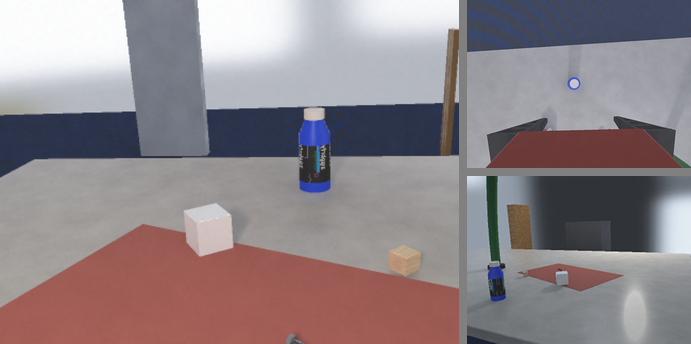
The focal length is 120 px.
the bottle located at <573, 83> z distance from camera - 397 millimeters
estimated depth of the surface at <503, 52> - 496 millimeters
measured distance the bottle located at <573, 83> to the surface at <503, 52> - 338 millimeters
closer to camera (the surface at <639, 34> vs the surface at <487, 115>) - The surface at <487, 115>
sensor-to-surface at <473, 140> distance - 490 millimeters
